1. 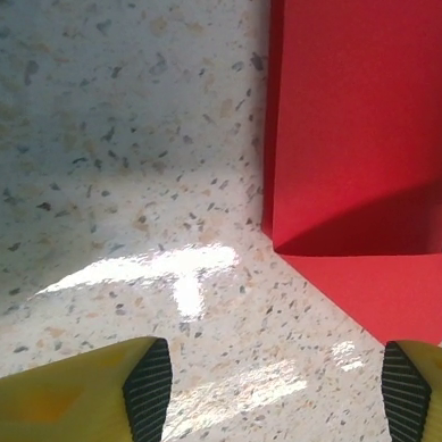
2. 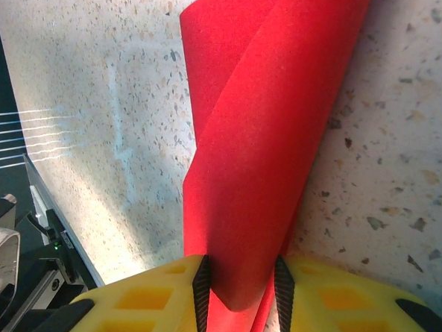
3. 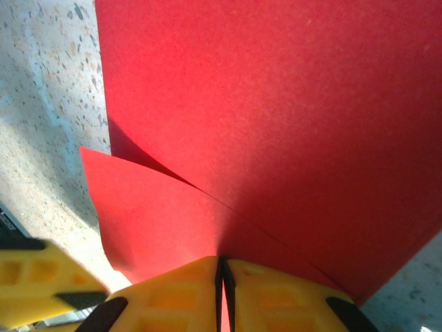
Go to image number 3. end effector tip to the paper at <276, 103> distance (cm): 6.1
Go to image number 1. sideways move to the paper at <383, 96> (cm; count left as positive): -3.4
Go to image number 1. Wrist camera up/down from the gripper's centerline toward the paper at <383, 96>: up
